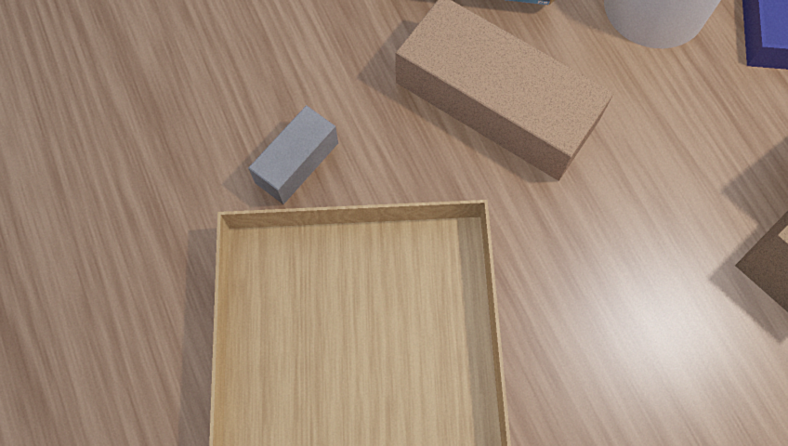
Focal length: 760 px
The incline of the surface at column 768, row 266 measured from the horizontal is 90°.
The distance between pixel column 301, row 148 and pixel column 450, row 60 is 118 millimeters.
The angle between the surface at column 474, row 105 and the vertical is 1°.
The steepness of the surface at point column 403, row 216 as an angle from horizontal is 88°.
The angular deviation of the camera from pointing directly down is 20°.
